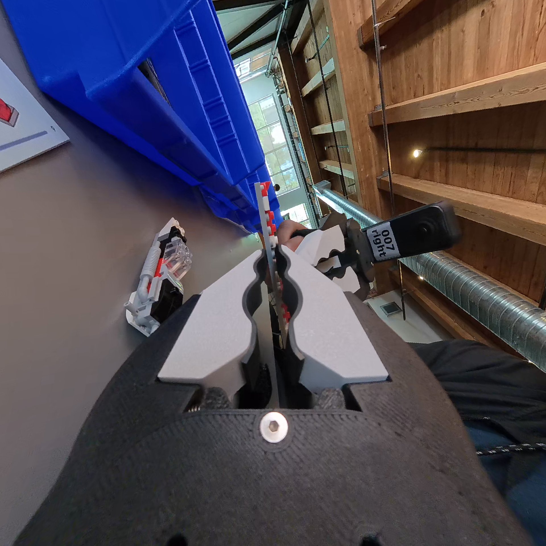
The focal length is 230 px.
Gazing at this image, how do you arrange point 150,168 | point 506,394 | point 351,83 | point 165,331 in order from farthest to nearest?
point 351,83, point 506,394, point 150,168, point 165,331

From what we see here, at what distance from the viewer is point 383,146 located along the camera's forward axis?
15.353ft

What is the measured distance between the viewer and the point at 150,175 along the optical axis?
0.660ft

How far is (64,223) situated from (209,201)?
0.859 ft

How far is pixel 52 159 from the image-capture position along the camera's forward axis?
11.1 centimetres

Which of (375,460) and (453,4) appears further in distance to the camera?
(453,4)

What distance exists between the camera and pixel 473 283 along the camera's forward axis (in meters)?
2.500

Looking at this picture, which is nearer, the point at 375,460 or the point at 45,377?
the point at 375,460

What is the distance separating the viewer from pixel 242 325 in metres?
0.080

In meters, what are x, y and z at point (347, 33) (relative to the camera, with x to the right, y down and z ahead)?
(1.224, -3.948, 3.783)

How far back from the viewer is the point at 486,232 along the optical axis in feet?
10.287

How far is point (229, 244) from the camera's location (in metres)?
0.387

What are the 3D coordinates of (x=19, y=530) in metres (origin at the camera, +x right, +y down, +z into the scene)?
(-0.068, 0.069, 0.061)

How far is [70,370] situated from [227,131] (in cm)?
30.1

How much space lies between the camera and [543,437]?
0.244 metres

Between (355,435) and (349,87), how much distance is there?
5.478 metres

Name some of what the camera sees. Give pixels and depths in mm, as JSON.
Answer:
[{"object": "long grey strip", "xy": [265, 218], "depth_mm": 136}, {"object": "grey table", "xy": [65, 236], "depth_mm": 104}, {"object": "instruction booklet", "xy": [17, 138], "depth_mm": 97}]

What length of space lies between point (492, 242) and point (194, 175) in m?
4.185
